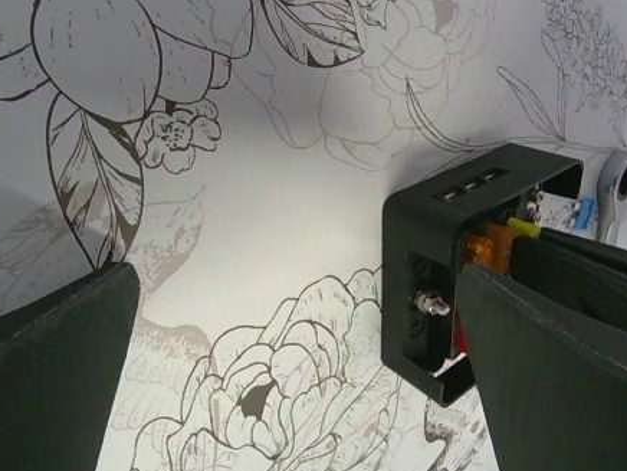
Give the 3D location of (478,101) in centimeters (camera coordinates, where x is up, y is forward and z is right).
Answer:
(5.5, 22.9, 6.7)

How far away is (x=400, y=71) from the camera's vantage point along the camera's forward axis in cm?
19.4

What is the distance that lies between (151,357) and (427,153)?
0.126 meters

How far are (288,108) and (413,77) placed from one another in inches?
2.21

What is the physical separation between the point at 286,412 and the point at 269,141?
10.9 centimetres

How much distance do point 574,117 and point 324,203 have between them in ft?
0.555

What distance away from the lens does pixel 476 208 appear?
200 millimetres

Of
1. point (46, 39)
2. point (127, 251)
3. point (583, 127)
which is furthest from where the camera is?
point (583, 127)

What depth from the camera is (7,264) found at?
0.432ft

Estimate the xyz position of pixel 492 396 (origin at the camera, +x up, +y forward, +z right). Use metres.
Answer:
(-0.035, 0.127, 0.039)

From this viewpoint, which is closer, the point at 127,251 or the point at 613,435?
the point at 613,435

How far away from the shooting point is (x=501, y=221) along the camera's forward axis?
0.728 ft

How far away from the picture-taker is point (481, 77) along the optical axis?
0.225 meters

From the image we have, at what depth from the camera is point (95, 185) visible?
138mm

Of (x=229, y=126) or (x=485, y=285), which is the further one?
(x=229, y=126)

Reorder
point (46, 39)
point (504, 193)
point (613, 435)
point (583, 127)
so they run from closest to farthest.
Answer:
point (613, 435) → point (46, 39) → point (504, 193) → point (583, 127)

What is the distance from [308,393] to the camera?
0.225 meters

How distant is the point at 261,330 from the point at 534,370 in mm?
109

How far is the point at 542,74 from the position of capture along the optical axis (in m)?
0.254

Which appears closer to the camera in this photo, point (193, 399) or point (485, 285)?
point (485, 285)

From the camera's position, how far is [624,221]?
38.7 cm

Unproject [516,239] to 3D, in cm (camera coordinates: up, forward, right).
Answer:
(-0.1, 22.0, 7.9)

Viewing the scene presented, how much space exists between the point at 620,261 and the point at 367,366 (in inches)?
4.21
